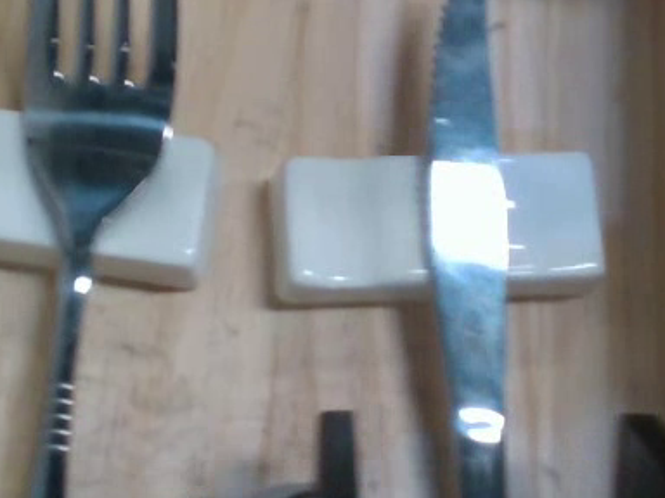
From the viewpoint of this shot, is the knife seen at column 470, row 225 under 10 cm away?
No

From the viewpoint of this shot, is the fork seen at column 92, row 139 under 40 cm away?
Yes

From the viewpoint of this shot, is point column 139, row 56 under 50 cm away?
Yes

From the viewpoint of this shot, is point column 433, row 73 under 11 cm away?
No

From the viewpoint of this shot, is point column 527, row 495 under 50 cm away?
Yes

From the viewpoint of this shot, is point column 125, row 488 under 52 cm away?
Yes

